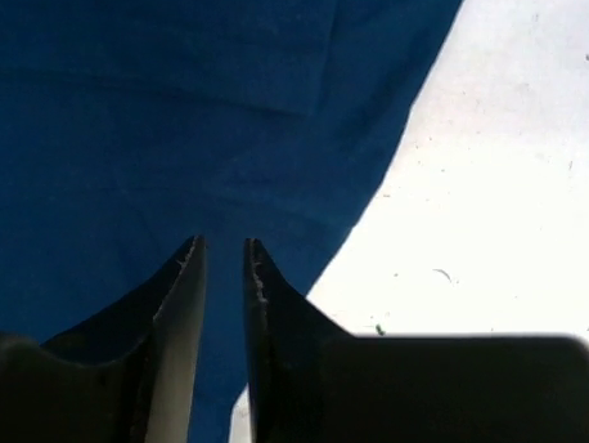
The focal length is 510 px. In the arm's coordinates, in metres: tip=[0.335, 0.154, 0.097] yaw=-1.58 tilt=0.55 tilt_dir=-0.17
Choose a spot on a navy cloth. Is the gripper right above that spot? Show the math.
Navy cloth: at (116, 71)
Spot straight below the gripper: (212, 169)
Offset right in the picture ≈ -0.039 m
Offset up in the picture ≈ 0.044 m
Picture right, in the arm's axes = (cos(yaw), sin(yaw)) = (cos(-1.58), sin(-1.58)) = (-0.009, -1.000)
Picture up, in the arm's axes = (-sin(yaw), cos(yaw)) = (1.000, -0.009)
Move = offset right * picture right + offset up * picture up = -0.039 * (-0.009, -1.000) + 0.044 * (1.000, -0.009) = (0.044, 0.039) m
Target = tip + move = (0.335, 0.154) + (0.044, 0.039) = (0.379, 0.193) m
Length of the move = sqrt(0.044^2 + 0.039^2) = 0.059 m
Lined up (within 0.02 m)? 0.059 >= 0.02, so no
